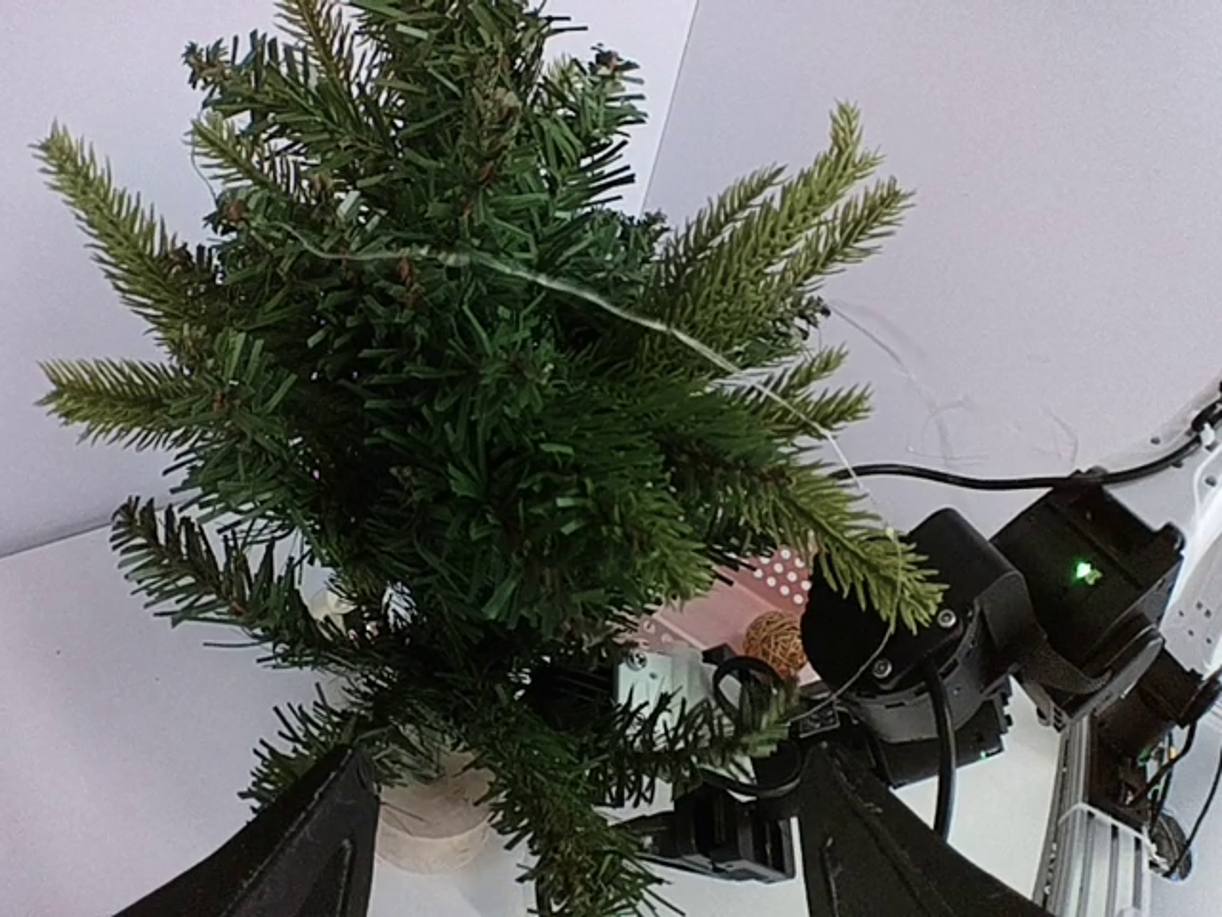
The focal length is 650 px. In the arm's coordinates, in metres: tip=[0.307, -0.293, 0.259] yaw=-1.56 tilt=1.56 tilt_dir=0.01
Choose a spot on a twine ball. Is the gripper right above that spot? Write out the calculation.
Twine ball: pixel (774, 635)
Where the gripper would land: below the image
Gap right in the image ≈ 0.188 m
Gap up in the image ≈ 0.298 m
Image right, in the arm's axes = (cos(yaw), sin(yaw)) = (cos(-1.56), sin(-1.56)) = (0.011, -1.000)
Image up, in the arm's axes = (-sin(yaw), cos(yaw)) = (1.000, 0.011)
Move = gap right × image right + gap up × image up = 0.188 × (0.011, -1.000) + 0.298 × (1.000, 0.011) = (0.300, -0.185) m
Target = tip + move = (0.307, -0.293) + (0.300, -0.185) = (0.607, -0.478) m
Length of the move = √(0.300² + (-0.185)²) = 0.352 m
Lined up (within 0.02 m)? 0.352 ≥ 0.02, so no
